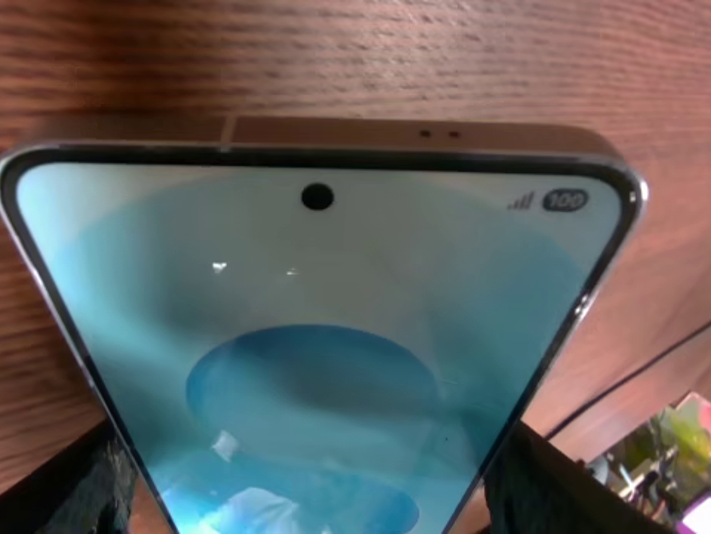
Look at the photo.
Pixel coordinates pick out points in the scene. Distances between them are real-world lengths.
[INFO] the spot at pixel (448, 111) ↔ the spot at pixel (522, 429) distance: 2.4 inches
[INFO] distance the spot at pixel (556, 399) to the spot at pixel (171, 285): 11.5 inches
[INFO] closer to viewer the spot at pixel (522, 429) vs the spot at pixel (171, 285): The spot at pixel (171, 285)
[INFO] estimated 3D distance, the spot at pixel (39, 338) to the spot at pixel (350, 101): 2.5 inches
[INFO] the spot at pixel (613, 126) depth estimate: 5.6 inches
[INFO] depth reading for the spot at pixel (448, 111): 3.9 inches
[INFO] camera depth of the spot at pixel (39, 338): 2.9 inches
